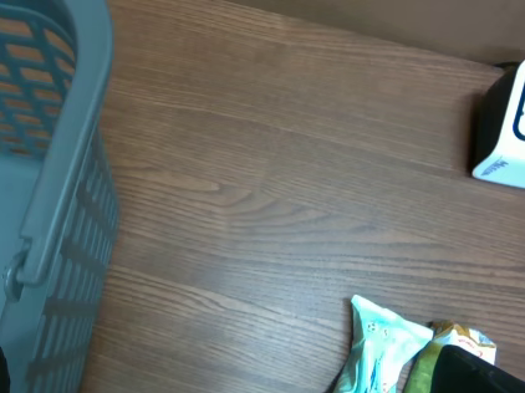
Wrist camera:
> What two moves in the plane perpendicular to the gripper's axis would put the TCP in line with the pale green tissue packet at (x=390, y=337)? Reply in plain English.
Move 0.178 metres to the right and 0.208 metres down.
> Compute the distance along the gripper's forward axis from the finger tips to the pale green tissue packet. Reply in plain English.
Roughly 0.244 metres ahead of the tips.
